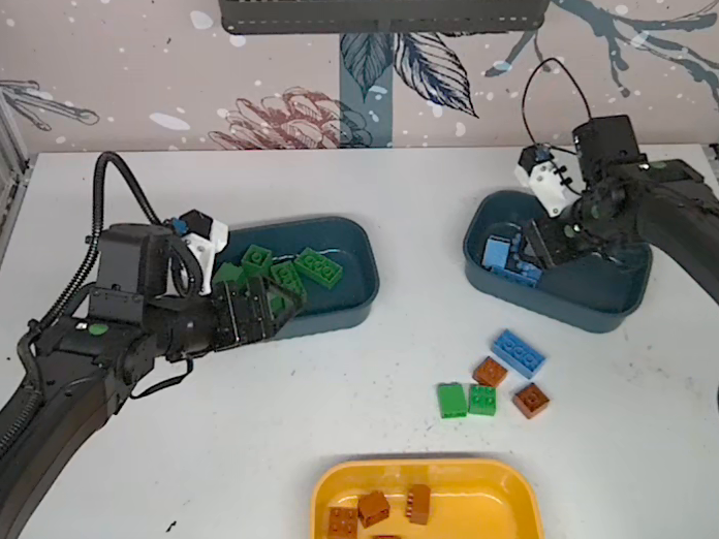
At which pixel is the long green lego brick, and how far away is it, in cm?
(314, 262), 108.6 cm
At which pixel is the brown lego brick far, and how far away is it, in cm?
(529, 400), 94.6 cm
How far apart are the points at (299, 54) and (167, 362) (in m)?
0.589
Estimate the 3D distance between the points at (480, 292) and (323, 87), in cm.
41.4
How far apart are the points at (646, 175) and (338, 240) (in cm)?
45.7
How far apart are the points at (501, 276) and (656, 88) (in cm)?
42.7
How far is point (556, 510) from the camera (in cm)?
87.2
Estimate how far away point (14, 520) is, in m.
0.484
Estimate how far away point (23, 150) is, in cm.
128.0
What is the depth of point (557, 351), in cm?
101.0
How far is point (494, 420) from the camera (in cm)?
94.5
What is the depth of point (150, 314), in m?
0.699
